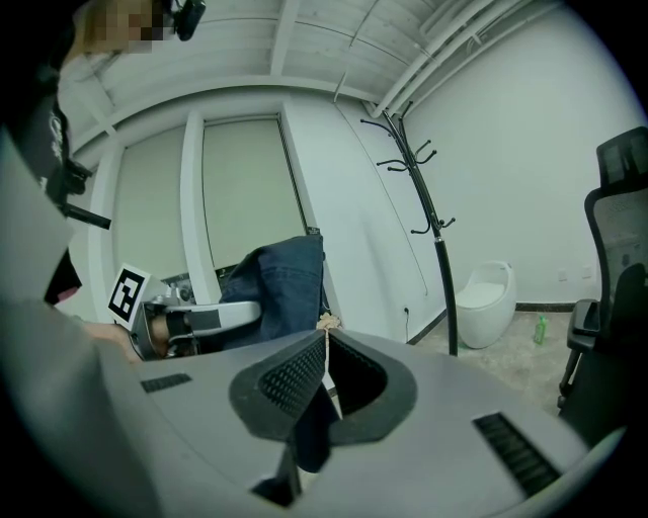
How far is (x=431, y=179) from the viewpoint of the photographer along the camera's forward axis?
1546 millimetres

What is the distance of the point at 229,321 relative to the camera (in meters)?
0.14

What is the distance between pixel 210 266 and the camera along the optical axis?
3.045 feet

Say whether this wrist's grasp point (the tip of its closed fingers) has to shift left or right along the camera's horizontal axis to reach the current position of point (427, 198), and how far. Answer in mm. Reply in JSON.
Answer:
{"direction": "right", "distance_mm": 510}

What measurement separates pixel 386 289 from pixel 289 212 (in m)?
1.03

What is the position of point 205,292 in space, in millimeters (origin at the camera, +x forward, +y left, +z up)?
(818, 767, -233)

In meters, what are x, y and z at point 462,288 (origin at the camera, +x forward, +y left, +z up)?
(1.538, -1.741, -0.412)

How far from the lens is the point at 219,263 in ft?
3.19

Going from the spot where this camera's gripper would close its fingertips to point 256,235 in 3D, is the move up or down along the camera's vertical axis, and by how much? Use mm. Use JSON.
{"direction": "up", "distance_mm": 213}

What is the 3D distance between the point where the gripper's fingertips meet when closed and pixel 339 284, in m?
0.99

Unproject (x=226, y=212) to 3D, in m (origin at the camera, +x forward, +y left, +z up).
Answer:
(1.012, 0.743, 0.328)

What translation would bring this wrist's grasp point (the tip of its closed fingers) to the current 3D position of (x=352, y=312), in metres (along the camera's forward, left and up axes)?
(0.985, -0.214, -0.362)

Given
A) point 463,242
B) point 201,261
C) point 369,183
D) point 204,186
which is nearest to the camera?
point 201,261

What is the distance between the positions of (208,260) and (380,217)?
139.7 centimetres

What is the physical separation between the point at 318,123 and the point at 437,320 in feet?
7.80

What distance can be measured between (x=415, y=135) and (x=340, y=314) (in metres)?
2.25

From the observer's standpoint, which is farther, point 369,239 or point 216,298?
point 369,239

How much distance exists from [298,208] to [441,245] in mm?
1042

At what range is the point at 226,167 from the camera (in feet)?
3.36

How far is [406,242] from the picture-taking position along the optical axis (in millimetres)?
1353

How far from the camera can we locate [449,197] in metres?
1.44

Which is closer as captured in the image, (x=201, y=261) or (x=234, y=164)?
(x=201, y=261)

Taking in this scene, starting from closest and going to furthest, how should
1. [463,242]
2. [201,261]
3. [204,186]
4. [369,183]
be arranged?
[201,261] < [204,186] < [369,183] < [463,242]

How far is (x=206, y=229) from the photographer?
0.95 metres

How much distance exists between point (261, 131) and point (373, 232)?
4.645ft

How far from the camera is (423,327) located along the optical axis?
1.34m

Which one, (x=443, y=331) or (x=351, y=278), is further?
(x=443, y=331)
